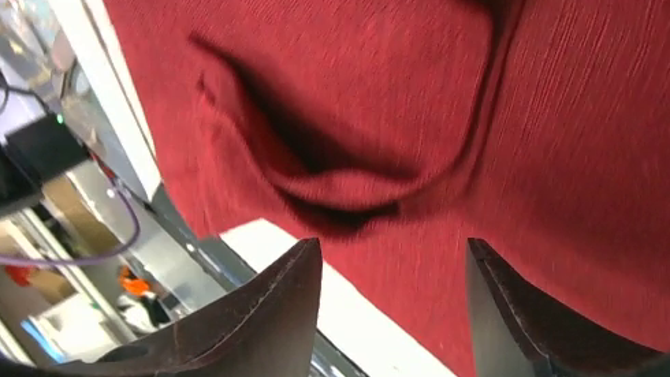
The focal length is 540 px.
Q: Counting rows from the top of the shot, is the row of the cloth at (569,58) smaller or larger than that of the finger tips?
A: Smaller.
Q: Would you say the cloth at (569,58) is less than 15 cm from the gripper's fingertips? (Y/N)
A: Y.
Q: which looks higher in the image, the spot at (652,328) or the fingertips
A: The fingertips.
